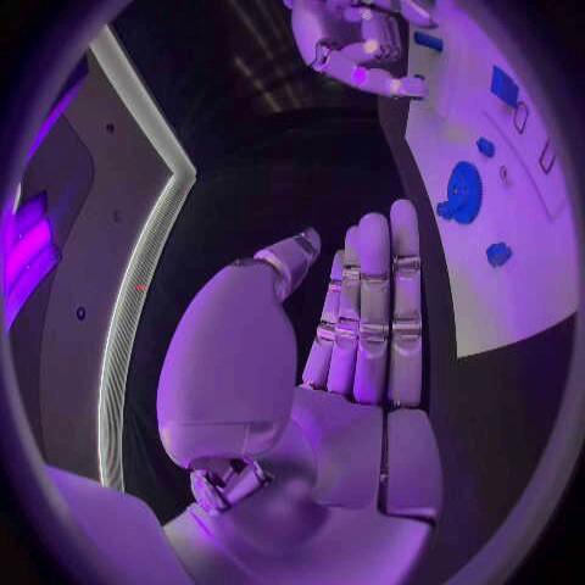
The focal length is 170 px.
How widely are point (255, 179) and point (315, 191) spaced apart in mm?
493

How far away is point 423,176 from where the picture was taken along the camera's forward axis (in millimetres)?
226

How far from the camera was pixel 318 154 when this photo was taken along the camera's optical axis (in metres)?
0.970

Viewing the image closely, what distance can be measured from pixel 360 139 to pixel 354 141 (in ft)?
0.177

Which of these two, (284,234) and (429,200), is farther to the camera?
(284,234)

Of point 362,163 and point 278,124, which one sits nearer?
point 362,163

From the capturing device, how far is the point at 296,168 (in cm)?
97.8

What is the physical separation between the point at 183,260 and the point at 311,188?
941 millimetres

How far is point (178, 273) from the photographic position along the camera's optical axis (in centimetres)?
96.3

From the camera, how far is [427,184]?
0.218 metres

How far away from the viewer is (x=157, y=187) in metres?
1.087

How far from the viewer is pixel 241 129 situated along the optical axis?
3.879 feet

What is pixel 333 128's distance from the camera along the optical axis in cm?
103.0

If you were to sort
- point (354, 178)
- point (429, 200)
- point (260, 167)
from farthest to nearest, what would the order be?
point (260, 167), point (354, 178), point (429, 200)

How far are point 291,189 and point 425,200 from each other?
82.5cm

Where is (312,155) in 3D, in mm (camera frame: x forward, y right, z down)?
(982, 120, -758)

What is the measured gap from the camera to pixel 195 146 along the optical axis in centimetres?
129.1

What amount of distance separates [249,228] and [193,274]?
0.431 m

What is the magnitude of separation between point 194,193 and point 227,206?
0.627 metres

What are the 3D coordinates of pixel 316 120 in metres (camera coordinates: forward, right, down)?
(1.076, 0.175, -1.151)

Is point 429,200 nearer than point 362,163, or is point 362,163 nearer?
point 429,200

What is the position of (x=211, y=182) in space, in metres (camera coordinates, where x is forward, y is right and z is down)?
(1.272, -0.771, -0.815)

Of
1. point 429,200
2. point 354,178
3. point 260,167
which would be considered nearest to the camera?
point 429,200
